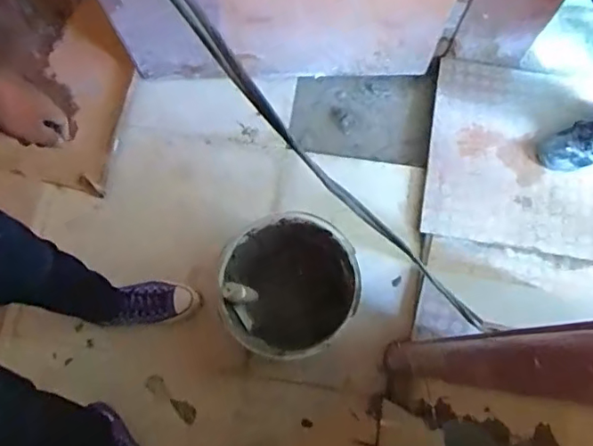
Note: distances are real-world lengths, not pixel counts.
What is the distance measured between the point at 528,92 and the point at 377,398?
2.951 ft

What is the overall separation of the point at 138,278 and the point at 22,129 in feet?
2.692

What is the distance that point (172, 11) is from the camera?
3.900 feet

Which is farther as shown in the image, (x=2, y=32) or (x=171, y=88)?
(x=2, y=32)

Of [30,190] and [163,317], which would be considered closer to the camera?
[163,317]

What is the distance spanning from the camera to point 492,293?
132.5cm

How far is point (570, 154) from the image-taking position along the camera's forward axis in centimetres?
138.1

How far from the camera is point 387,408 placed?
124.9 centimetres

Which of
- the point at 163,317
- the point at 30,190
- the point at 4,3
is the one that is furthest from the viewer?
the point at 4,3

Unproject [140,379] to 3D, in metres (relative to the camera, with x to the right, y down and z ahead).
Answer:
(-0.387, 0.387, 1.336)

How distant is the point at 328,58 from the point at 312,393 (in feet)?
2.858

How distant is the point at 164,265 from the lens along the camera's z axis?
143.2 centimetres

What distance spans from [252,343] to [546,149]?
913 mm

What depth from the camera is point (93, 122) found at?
4.792 ft

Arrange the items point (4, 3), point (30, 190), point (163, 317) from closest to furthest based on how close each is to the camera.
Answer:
point (163, 317)
point (30, 190)
point (4, 3)

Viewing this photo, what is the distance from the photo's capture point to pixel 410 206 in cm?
138.9

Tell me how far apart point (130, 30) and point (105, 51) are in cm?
28.0

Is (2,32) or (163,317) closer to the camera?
(163,317)

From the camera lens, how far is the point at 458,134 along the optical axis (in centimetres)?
143.5

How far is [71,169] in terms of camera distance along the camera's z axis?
1447mm

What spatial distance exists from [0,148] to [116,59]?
1.277 feet

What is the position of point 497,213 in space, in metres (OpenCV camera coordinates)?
(0.512, -0.024, 1.377)

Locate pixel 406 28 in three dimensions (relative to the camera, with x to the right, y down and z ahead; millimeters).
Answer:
(265, -466, 1300)
